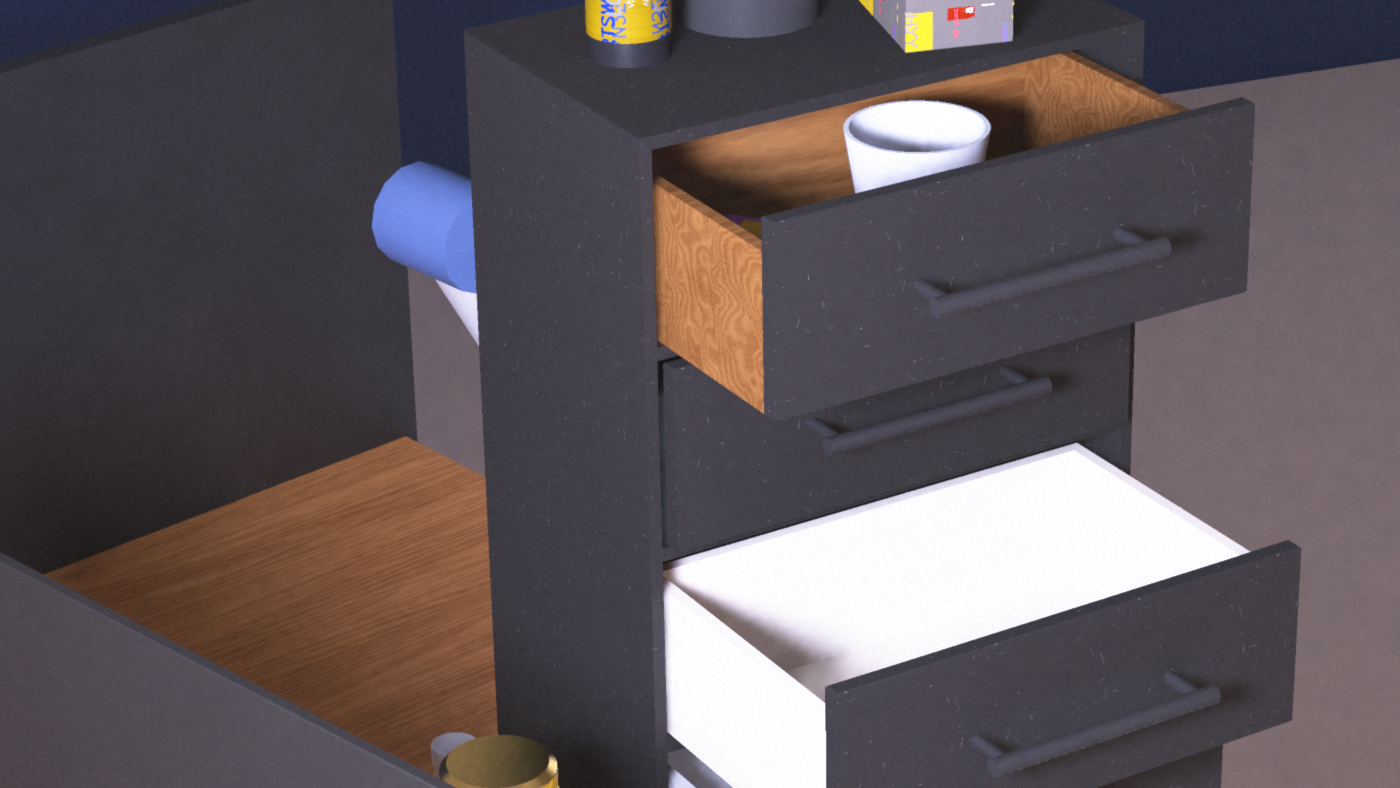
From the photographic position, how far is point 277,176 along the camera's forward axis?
10.201 ft

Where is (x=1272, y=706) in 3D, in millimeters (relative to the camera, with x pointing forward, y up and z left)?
(2287, -186, -340)

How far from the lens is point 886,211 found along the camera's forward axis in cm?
207.8

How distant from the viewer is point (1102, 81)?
2297 millimetres

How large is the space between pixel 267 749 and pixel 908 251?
440 mm

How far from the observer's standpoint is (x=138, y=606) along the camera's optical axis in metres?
3.024

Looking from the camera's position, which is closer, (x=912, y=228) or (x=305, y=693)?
(x=912, y=228)

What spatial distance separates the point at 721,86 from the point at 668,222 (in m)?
0.098

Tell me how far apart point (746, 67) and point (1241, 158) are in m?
0.289

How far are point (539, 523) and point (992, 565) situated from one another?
0.951 feet

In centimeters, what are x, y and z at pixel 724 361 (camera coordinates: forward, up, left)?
(213.1, 1.8, -1.4)

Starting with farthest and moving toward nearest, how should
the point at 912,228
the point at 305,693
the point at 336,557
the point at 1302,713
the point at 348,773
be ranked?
the point at 1302,713 → the point at 336,557 → the point at 305,693 → the point at 912,228 → the point at 348,773

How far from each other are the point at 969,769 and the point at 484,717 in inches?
29.47

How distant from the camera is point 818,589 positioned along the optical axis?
7.720 ft

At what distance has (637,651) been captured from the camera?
2.283 metres

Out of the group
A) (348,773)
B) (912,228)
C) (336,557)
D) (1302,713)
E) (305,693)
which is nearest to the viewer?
(348,773)

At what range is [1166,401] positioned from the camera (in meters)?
5.248

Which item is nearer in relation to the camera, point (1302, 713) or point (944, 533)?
point (944, 533)

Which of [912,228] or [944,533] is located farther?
[944,533]

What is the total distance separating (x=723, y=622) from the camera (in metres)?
2.324

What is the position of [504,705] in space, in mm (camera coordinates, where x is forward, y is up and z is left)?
(2475, -200, 126)

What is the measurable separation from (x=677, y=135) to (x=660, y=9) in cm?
11.4

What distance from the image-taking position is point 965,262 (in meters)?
2.120
